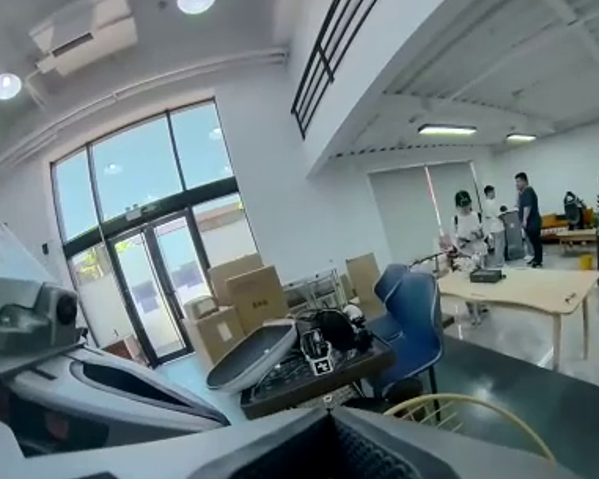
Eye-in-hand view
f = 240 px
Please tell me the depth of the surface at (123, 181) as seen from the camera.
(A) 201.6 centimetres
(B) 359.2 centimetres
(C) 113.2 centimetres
(B) 359.2 centimetres
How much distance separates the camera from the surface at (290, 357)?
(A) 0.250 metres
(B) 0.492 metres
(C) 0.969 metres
(C) 0.969 metres
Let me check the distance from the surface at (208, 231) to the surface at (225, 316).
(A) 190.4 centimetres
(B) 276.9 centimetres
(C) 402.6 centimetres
(A) 190.4 centimetres
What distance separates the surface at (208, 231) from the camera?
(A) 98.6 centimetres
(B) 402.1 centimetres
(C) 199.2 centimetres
(B) 402.1 centimetres
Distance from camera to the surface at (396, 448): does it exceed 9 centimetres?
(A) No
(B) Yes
(A) No
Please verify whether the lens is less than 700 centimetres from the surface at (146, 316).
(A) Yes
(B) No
(A) Yes
